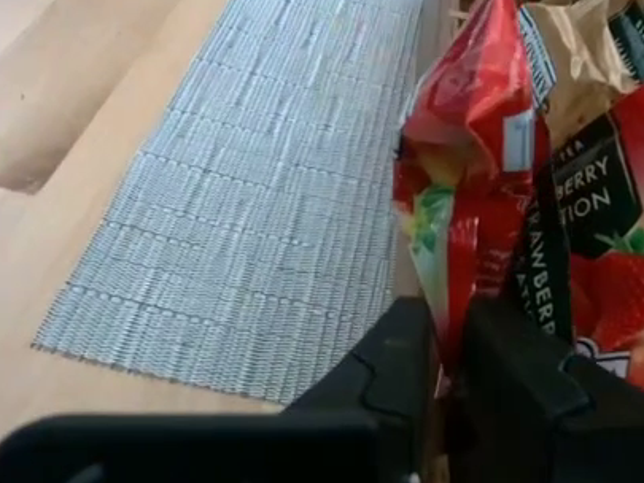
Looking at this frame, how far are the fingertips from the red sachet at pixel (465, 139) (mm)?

~36 mm

